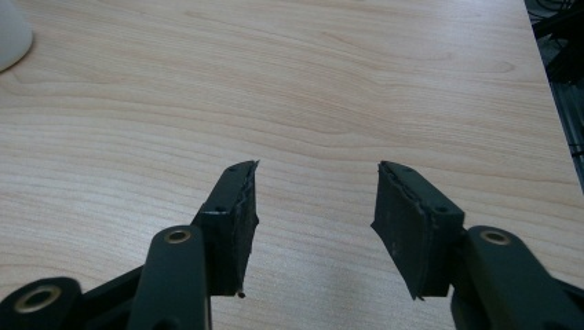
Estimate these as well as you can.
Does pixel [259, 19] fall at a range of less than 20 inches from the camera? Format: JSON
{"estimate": true}
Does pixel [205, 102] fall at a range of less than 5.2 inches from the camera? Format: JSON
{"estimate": false}
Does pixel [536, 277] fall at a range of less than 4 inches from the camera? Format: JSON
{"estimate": true}
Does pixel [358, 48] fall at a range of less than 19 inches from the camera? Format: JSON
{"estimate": true}
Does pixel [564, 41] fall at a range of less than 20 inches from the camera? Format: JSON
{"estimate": false}
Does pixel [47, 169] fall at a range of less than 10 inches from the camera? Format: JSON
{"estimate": true}
